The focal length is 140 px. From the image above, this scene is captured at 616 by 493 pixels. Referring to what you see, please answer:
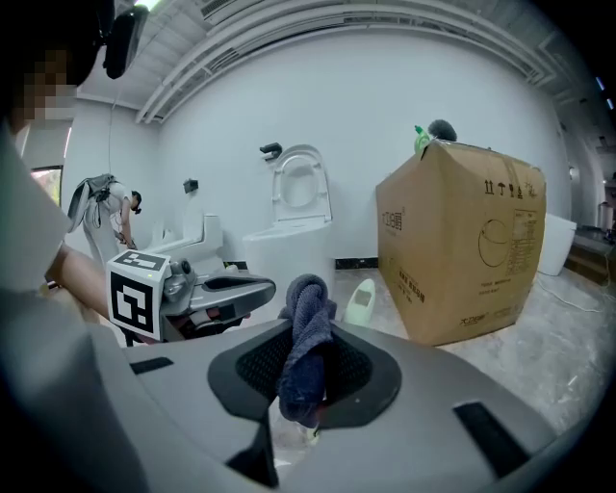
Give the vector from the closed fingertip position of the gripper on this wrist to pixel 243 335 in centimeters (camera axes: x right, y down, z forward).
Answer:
(-3.1, -0.1, -3.2)

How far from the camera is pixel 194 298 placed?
0.128m

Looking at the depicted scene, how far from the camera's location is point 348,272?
1.149 metres

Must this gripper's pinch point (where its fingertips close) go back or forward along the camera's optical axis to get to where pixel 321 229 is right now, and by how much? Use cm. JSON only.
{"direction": "forward", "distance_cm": 44.7}

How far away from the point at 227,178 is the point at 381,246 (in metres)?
1.518

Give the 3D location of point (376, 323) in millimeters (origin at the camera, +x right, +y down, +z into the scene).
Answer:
(298, 330, 566)

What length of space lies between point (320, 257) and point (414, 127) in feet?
4.166

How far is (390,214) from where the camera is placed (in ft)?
2.252

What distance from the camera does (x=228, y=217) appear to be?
1.358 metres

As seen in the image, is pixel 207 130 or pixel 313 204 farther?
pixel 207 130

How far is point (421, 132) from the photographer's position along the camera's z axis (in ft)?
1.506

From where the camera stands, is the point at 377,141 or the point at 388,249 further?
the point at 377,141

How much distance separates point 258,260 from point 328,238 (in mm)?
320

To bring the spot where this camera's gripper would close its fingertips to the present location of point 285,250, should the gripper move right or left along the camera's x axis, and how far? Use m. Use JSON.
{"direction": "left", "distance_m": 0.066}

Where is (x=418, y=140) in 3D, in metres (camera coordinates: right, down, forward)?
(0.496, -0.491, 0.478)

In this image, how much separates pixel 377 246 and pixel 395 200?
0.575m

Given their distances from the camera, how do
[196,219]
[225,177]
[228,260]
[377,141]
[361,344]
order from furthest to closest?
[228,260] > [225,177] > [196,219] > [377,141] > [361,344]

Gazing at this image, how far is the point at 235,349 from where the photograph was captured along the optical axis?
6.0 cm

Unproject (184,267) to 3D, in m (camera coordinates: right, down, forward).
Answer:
(-0.153, 0.024, 0.147)

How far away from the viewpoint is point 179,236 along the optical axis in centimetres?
164.4

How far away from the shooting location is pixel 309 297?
0.318ft

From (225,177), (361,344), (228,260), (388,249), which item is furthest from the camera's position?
(228,260)

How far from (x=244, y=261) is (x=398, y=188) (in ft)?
4.682

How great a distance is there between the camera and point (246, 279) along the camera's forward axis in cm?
18.3

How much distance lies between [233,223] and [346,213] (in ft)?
3.540

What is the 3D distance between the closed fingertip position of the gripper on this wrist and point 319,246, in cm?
43.8

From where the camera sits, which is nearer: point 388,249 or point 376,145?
point 388,249
